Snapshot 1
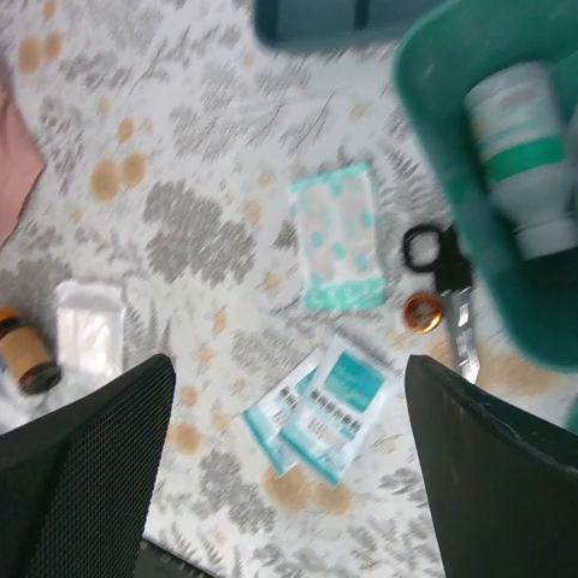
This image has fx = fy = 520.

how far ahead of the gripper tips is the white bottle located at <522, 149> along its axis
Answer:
0.149 m
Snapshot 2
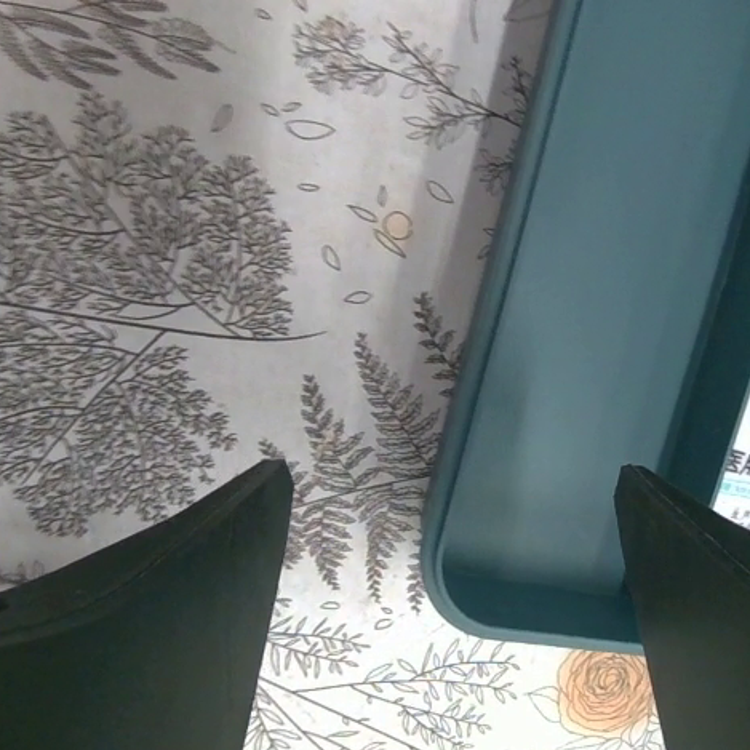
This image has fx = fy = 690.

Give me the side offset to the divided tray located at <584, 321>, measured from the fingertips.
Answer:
right: 0.036 m
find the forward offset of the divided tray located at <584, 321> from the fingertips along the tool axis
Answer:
0.061 m
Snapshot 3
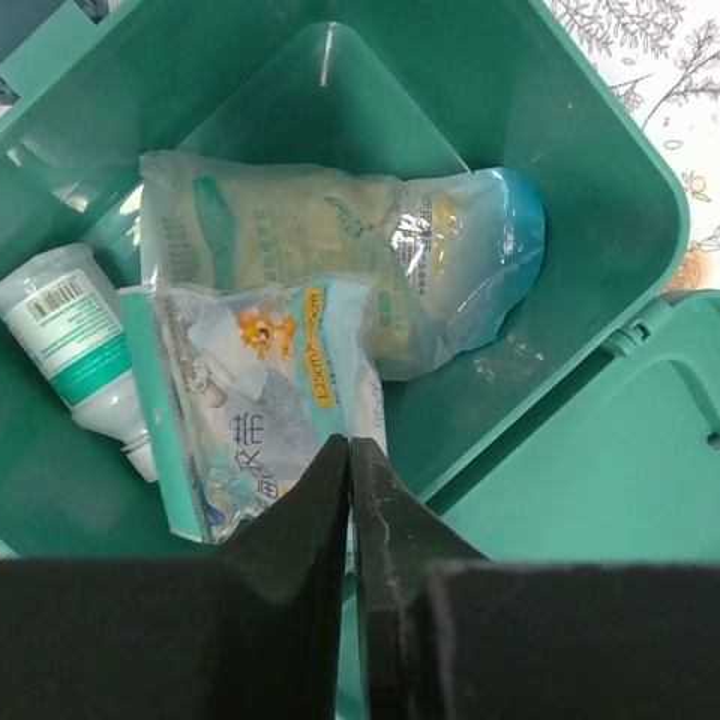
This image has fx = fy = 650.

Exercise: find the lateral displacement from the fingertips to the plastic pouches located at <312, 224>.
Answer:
left: 0.015 m
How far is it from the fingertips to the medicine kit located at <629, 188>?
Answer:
0.126 m
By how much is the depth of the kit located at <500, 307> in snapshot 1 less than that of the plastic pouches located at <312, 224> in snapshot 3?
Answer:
0.041 m
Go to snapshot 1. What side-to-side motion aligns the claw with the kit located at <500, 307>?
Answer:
right: 0.083 m
